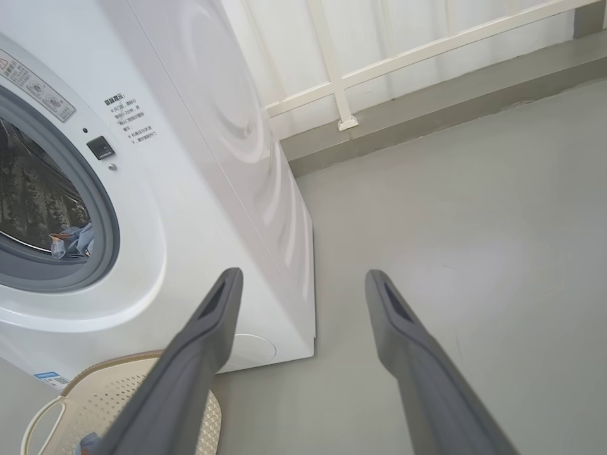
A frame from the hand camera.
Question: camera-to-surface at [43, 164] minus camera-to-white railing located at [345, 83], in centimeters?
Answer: -36.8

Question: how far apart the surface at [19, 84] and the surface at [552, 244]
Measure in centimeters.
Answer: 72.2

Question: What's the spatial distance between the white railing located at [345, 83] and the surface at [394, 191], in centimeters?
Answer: 38.3

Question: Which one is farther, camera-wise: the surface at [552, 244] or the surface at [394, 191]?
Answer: surface at [394, 191]

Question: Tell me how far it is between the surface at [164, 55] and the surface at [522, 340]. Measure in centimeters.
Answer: 54.2

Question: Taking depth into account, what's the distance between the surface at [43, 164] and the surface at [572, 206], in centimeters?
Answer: 97.2

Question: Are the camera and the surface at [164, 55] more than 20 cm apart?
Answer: yes

